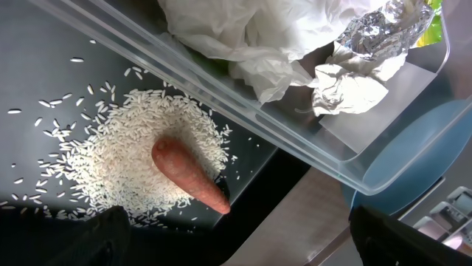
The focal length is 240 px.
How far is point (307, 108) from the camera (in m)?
0.24
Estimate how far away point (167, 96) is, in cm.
18.3
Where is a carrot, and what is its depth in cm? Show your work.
Location: (175, 162)
Edges: (181, 187), (201, 167)
Span in the image = sqrt((201 - 181)^2 + (187 - 167)^2) = 28 px
Physical span: about 2.3 cm
Depth = focal length * physical span / span in the image = 240 * 2.3 / 28 = 19.7 cm
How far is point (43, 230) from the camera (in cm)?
19.7
